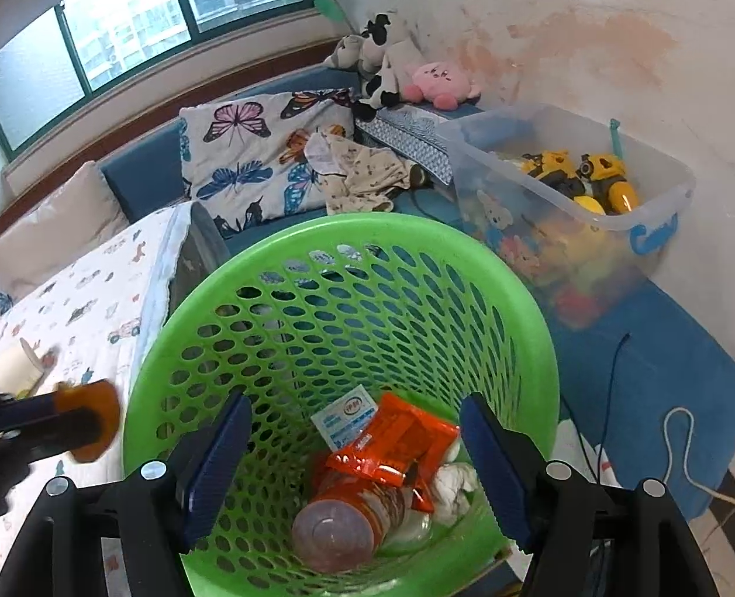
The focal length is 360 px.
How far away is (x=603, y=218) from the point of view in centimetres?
35.8

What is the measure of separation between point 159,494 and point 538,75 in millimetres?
913

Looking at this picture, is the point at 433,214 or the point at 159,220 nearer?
the point at 159,220

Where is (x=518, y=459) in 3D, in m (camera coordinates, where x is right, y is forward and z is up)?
(0.038, 0.078, -0.040)

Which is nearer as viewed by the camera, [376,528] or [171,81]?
[376,528]

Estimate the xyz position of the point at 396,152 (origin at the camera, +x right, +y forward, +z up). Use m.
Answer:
(0.087, 0.983, 0.421)

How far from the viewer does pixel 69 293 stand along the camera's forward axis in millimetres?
408

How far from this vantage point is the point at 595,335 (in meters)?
0.515

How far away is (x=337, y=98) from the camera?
1.061 metres

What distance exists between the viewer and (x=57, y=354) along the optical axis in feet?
1.008

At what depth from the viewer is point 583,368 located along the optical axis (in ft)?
1.582

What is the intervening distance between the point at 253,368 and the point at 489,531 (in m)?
0.255

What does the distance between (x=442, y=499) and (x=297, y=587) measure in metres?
0.171

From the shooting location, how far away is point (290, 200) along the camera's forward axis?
99.0 cm

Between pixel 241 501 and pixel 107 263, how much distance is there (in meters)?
0.410

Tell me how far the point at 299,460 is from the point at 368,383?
11.6 cm

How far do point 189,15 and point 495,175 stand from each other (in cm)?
189.6

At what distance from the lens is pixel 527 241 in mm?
550

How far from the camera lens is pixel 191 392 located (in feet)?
0.836

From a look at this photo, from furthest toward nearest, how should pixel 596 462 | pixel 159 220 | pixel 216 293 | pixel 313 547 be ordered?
1. pixel 159 220
2. pixel 596 462
3. pixel 216 293
4. pixel 313 547

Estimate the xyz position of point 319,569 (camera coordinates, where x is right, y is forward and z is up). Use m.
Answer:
(-0.029, 0.182, -0.174)

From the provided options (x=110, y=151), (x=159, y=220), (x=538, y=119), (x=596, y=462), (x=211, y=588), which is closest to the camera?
(x=211, y=588)

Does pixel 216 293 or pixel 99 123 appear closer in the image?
pixel 216 293
